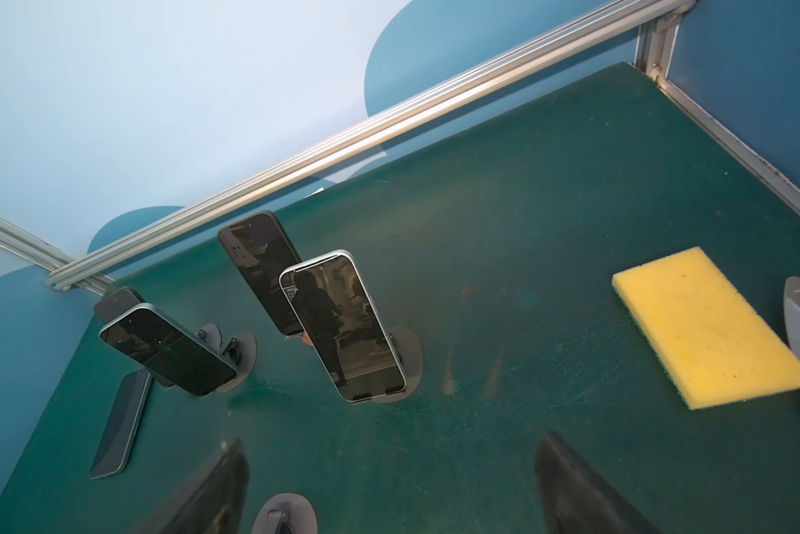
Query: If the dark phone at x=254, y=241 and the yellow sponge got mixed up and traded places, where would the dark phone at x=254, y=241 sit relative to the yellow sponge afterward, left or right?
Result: right
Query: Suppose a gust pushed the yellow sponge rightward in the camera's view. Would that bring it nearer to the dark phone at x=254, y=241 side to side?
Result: no
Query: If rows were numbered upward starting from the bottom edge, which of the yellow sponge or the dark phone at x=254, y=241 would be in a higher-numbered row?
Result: the dark phone
